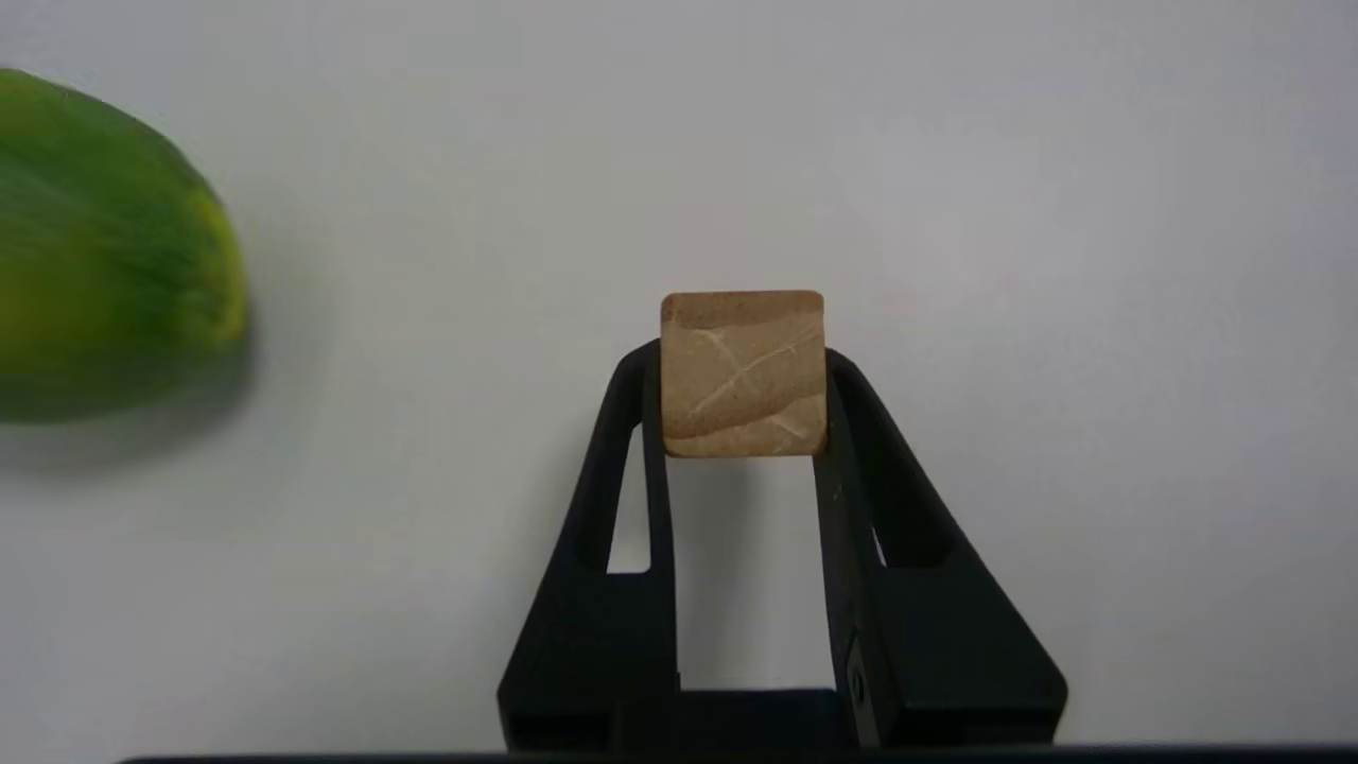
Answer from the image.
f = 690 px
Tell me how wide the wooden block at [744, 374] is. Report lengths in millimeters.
26 millimeters
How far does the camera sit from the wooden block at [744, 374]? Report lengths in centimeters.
Somewhere near 10.7 centimeters.
